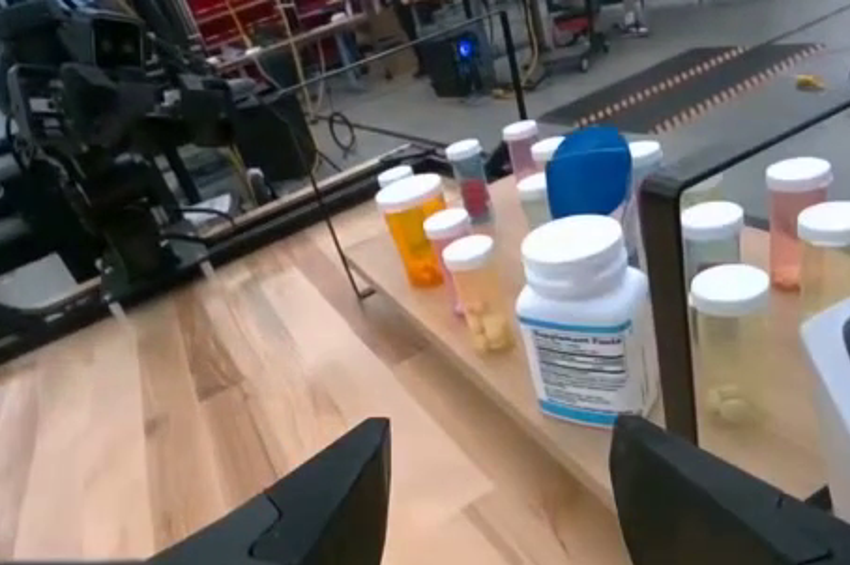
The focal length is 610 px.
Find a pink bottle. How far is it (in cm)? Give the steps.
Pixel: (798, 176)
Opposite edges: (799, 158), (799, 287)
Size in the image = 287 - 158 = 129 px
True size ~ 6.2 cm
Depth = focal length * true size / size in the image = 610 * 6.2 / 129 = 29.3 cm
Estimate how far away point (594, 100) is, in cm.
426.4
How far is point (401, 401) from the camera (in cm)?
39.7
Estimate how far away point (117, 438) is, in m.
0.458
